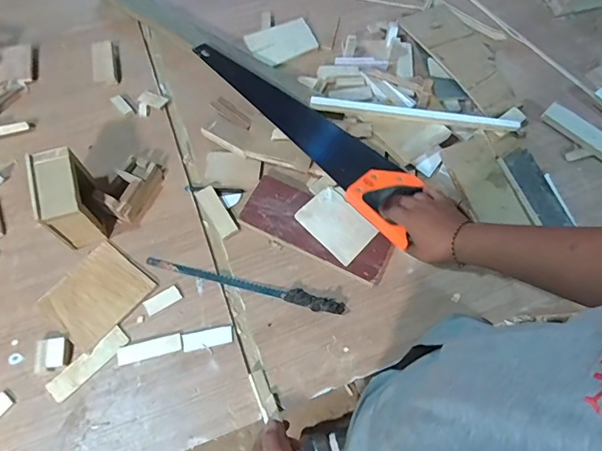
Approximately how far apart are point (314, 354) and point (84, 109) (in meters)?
0.605

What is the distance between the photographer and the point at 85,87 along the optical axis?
0.803 m

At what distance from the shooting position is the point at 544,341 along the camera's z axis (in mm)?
282

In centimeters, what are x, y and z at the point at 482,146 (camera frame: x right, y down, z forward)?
(30.1, -13.1, 70.3)

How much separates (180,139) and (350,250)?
36.9cm

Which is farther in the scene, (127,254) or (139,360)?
(127,254)

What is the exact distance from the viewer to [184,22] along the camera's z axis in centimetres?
79.7

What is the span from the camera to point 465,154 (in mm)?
701

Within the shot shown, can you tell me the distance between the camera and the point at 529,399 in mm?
255

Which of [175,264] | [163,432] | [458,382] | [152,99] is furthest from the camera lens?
[152,99]

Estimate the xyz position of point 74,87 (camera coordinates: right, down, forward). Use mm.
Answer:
(-431, -263, 807)

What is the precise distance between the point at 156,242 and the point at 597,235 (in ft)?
1.946

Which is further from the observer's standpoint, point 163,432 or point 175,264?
point 175,264

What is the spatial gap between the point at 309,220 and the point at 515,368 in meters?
0.425

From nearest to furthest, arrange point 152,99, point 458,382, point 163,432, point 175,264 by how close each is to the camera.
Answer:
point 458,382
point 163,432
point 175,264
point 152,99

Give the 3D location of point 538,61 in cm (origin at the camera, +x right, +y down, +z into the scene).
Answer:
(47.4, -32.9, 84.7)

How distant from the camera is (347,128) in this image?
73.1 centimetres

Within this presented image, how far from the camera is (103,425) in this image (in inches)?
22.83

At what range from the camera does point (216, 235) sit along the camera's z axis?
0.698m

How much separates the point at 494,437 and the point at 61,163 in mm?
616

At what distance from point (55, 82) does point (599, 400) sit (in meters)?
0.935

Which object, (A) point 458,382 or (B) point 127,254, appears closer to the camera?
(A) point 458,382

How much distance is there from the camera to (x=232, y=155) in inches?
28.85
